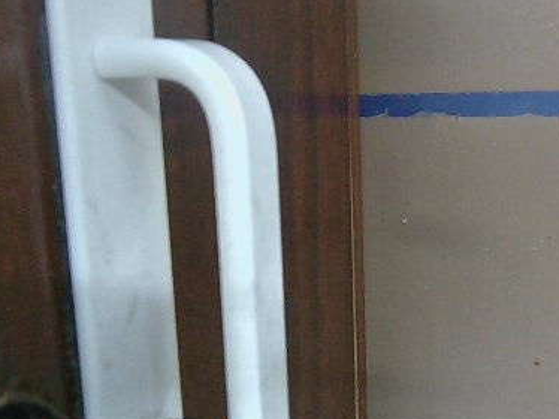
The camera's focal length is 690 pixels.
Could you estimate how far the spot at <186, 38> is from the camera?
Options: 16.6 cm | 30.3 cm
16.6 cm

please estimate depth for the spot at <343, 130>
Options: 26.6 cm | 13.0 cm
26.6 cm

Do you think the spot at <141, 271> or the spot at <473, 80> is closer to the camera?
Options: the spot at <141, 271> | the spot at <473, 80>
the spot at <141, 271>

Which is farther from the spot the photo was taken from, the spot at <398, 151> or the spot at <8, 289>?
Options: the spot at <398, 151> | the spot at <8, 289>
the spot at <398, 151>

dist the spot at <8, 289> to the spot at <473, 80>?
Options: 4.1 cm | 19.4 cm | 8.9 cm
19.4 cm

Please report the distance between the lens and the spot at <178, 386>.
Options: 23.9 cm | 16.2 cm
16.2 cm

